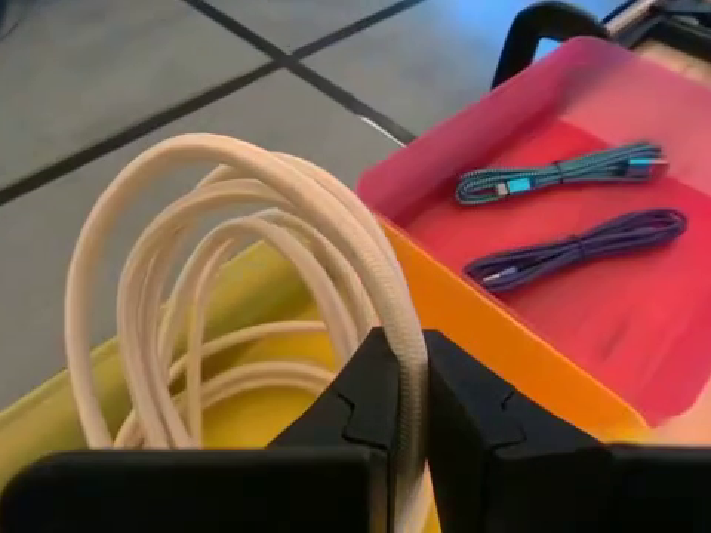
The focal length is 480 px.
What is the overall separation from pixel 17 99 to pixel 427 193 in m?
2.115

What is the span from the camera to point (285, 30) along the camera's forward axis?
2160 mm

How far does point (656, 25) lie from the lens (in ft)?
1.566

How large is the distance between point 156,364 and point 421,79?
6.443 feet

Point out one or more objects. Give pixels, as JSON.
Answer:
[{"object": "cream cable coil", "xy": [259, 252]}]

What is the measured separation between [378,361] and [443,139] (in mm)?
246

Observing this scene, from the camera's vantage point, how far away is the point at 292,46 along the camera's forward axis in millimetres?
2073

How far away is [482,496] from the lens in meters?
0.061

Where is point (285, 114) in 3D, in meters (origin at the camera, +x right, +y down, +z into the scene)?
(-0.259, -0.561, 1.783)

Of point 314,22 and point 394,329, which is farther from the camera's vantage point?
point 314,22

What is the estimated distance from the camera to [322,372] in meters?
0.248

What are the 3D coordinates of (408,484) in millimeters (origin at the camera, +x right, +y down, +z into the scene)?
(10, 40, 86)

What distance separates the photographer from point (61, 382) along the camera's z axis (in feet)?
0.681

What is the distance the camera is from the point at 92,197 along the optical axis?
153.6cm

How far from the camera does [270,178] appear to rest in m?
0.097

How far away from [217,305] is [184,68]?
6.635ft

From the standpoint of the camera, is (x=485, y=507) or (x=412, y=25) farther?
(x=412, y=25)
